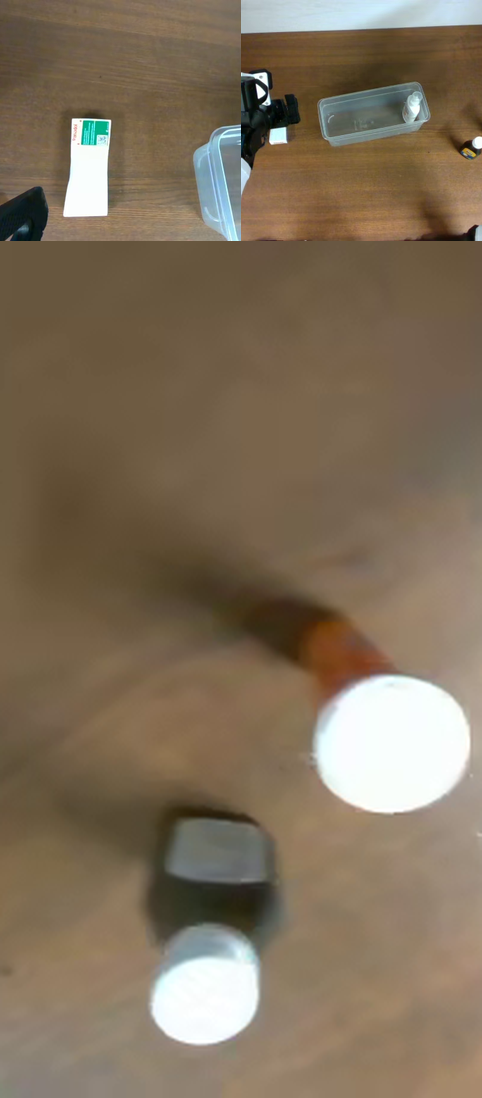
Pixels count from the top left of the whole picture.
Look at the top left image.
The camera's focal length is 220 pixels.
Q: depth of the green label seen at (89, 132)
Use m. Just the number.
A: 0.29
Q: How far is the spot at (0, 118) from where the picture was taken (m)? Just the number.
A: 0.33
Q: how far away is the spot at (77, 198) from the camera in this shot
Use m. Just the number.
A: 0.27
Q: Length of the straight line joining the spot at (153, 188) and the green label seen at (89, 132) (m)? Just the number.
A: 0.12
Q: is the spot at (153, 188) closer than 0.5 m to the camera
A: yes
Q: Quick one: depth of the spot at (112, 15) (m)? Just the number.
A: 0.38
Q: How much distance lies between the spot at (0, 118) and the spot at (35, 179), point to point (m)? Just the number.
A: 0.10
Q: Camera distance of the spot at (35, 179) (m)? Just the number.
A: 0.30
